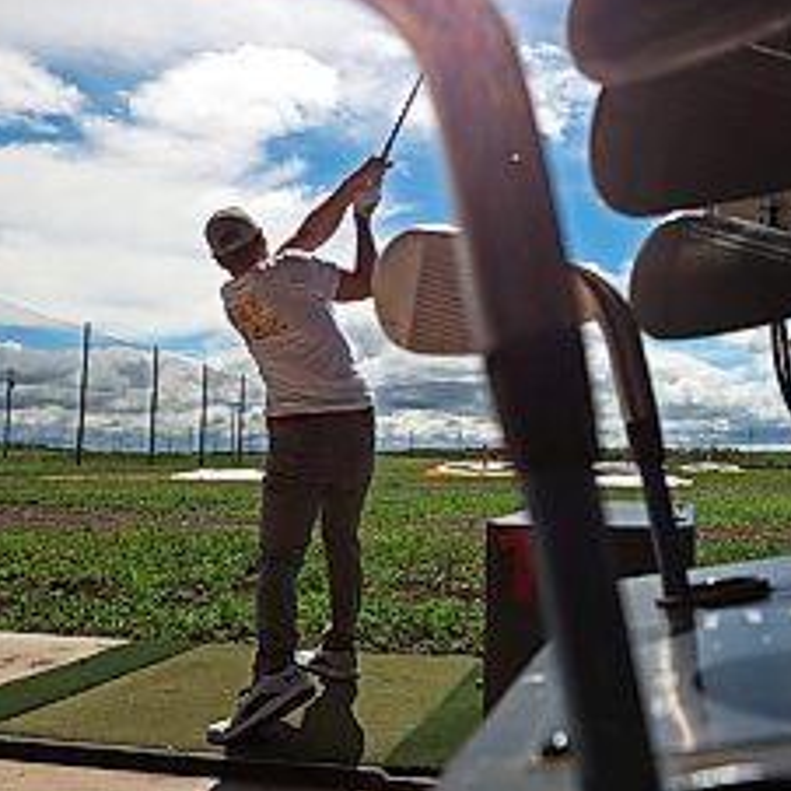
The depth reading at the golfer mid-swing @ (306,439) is 3.73 metres.
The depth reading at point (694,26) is 0.73 metres.
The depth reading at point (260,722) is 3.54 metres.
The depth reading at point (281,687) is 3.61 metres.
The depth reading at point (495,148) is 0.64 metres.
